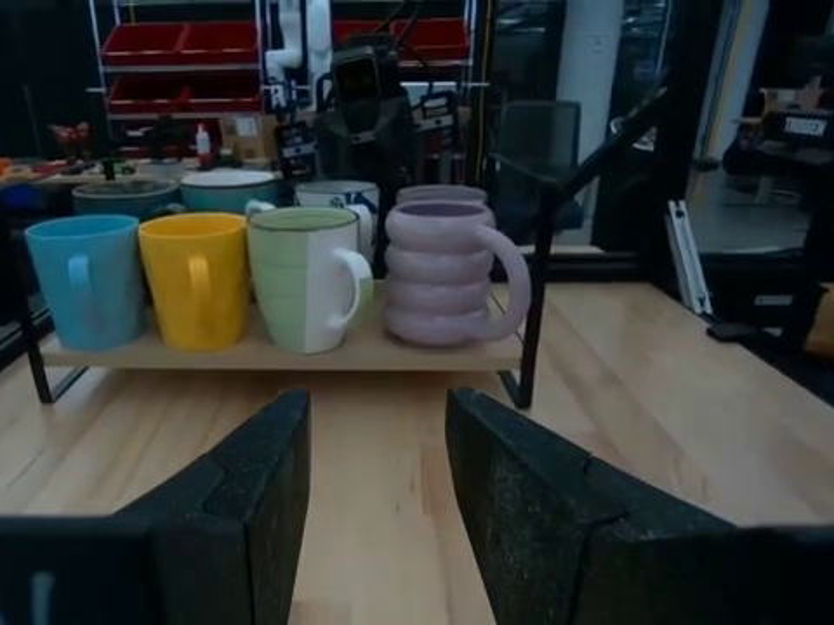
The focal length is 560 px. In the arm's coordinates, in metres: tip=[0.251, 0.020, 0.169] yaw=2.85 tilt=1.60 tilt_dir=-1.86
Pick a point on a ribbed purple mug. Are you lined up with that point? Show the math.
Ribbed purple mug: pixel (447, 240)
Spot straight below the gripper: below the image
Gap right in the image ~ 0.069 m
Gap up in the image ~ 0.316 m
Image right, in the arm's axes = (cos(yaw), sin(yaw)) = (cos(2.85), sin(2.85)) = (-0.958, 0.287)
Image up, in the arm's axes = (-sin(yaw), cos(yaw)) = (-0.287, -0.958)
Move = gap right * image right + gap up * image up = 0.069 * (-0.958, 0.287) + 0.316 * (-0.287, -0.958) = (-0.157, -0.283) m
Goal = tip + move = (0.251, 0.020) + (-0.157, -0.283) = (0.094, -0.263) m
Distance to move = sqrt((-0.157)**2 + (-0.283)**2) = 0.324 m
Lined up (within 0.02 m)? 0.324 >= 0.02, so no
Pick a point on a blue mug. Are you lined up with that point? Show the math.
Blue mug: pixel (84, 252)
Spot straight below the gripper: below the image
Gap right in the image ~ -0.205 m
Gap up in the image ~ 0.321 m
Image right, in the arm's axes = (cos(yaw), sin(yaw)) = (cos(2.85), sin(2.85)) = (-0.958, 0.287)
Image up, in the arm's axes = (-sin(yaw), cos(yaw)) = (-0.287, -0.958)
Move = gap right * image right + gap up * image up = -0.205 * (-0.958, 0.287) + 0.321 * (-0.287, -0.958) = (0.104, -0.366) m
Goal = tip + move = (0.251, 0.020) + (0.104, -0.366) = (0.355, -0.346) m
Distance to move = sqrt(0.104**2 + (-0.366)**2) = 0.380 m
Lined up (within 0.02 m)? 0.380 >= 0.02, so no
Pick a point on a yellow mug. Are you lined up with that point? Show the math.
Yellow mug: pixel (191, 243)
Spot straight below the gripper: below the image
Gap right in the image ~ -0.120 m
Gap up in the image ~ 0.314 m
Image right, in the arm's axes = (cos(yaw), sin(yaw)) = (cos(2.85), sin(2.85)) = (-0.958, 0.287)
Image up, in the arm's axes = (-sin(yaw), cos(yaw)) = (-0.287, -0.958)
Move = gap right * image right + gap up * image up = -0.120 * (-0.958, 0.287) + 0.314 * (-0.287, -0.958) = (0.025, -0.335) m
Goal = tip + move = (0.251, 0.020) + (0.025, -0.335) = (0.276, -0.315) m
Distance to move = sqrt(0.025**2 + (-0.335)**2) = 0.336 m
Lined up (within 0.02 m)? 0.336 >= 0.02, so no
